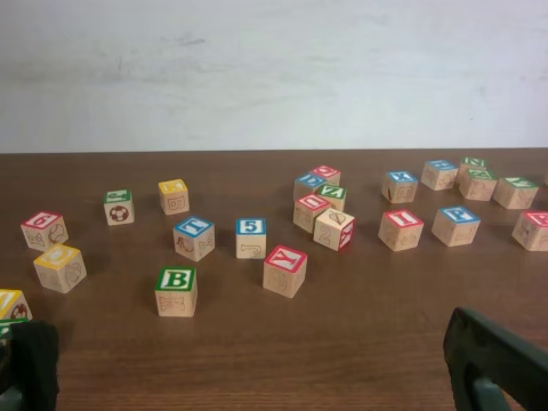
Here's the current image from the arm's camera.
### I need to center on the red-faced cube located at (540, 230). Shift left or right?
right

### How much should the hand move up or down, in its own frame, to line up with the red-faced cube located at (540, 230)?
down: 11.4cm

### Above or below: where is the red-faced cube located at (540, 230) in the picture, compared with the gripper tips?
above

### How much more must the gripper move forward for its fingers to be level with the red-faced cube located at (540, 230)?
25.5cm

